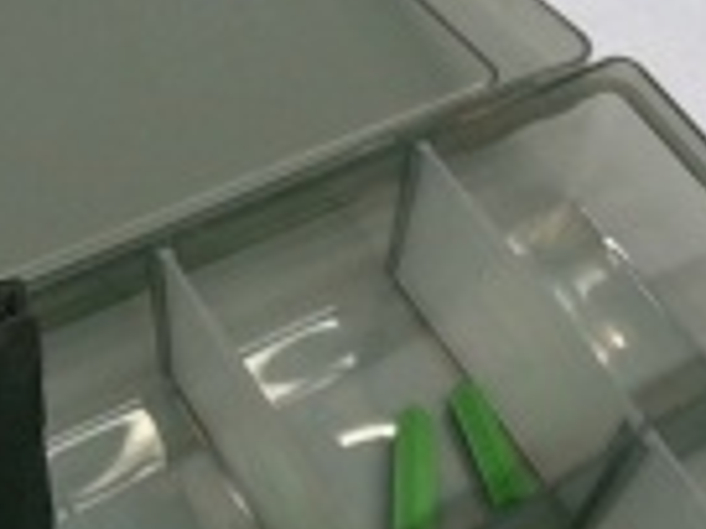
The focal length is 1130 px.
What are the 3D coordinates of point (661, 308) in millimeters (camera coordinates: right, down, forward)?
(65, 9, 230)

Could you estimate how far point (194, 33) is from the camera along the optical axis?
25.4 centimetres

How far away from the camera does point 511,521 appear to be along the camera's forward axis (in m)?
0.171

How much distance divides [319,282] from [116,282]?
0.166 ft

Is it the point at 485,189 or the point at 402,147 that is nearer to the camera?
the point at 402,147

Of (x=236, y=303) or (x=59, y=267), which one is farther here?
(x=236, y=303)

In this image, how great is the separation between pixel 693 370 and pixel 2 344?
0.170 m

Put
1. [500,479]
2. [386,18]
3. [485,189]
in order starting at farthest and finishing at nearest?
1. [386,18]
2. [485,189]
3. [500,479]

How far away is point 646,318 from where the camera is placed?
22.8 cm

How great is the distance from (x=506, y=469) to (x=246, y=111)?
9.4 centimetres

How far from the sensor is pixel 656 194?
0.717ft

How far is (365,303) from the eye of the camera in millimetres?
224

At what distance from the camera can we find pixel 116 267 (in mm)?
183

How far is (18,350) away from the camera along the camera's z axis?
0.084 metres

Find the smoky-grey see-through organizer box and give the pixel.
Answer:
[641, 521]

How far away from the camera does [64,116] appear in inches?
9.40

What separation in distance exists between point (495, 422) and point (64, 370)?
0.259 ft

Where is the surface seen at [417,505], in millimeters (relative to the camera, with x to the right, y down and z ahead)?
(12, 43, 200)
